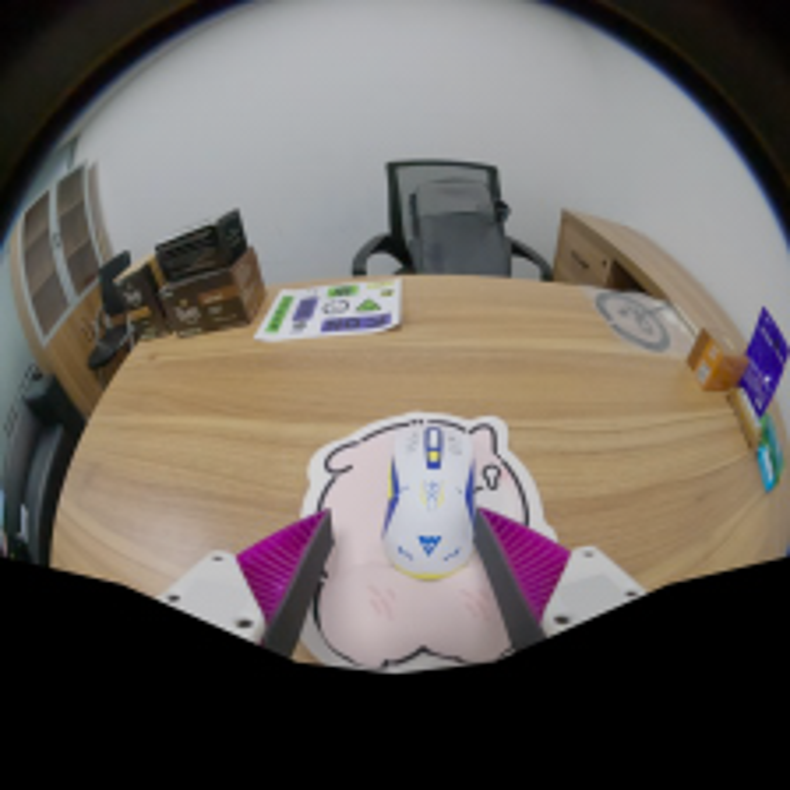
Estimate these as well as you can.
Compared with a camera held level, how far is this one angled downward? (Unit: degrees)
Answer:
48
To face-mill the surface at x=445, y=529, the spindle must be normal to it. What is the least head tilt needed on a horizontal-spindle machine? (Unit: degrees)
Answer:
65
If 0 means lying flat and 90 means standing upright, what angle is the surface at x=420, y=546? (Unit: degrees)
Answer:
29
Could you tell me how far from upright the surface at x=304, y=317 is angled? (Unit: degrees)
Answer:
89
